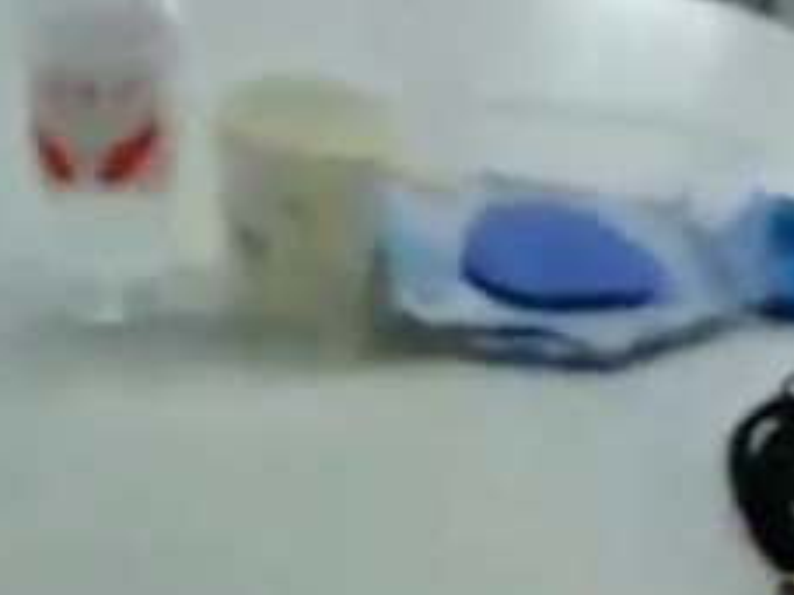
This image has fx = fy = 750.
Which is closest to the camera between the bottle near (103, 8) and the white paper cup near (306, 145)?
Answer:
The bottle.
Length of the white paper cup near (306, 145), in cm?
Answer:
9.5 centimeters.
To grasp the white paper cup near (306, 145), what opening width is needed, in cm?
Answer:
5.2 centimeters.
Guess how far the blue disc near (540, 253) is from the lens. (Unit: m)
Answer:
0.345 meters.
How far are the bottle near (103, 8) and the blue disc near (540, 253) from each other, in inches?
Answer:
8.9 inches.
